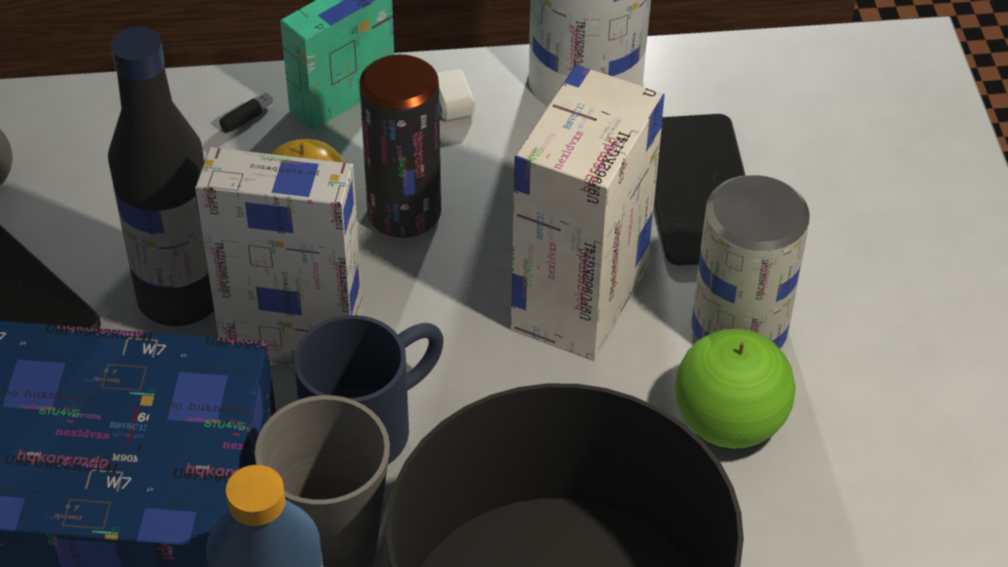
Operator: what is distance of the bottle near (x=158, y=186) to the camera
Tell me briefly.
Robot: 1.23 metres, roughly.
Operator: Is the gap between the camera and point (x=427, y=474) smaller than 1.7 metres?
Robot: Yes.
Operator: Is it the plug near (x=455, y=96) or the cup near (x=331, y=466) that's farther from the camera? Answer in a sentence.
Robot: It would be the plug.
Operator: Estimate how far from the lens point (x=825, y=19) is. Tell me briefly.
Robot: Somewhere near 1.88 metres.
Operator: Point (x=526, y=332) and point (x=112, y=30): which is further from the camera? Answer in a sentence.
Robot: Point (x=112, y=30) is further away.
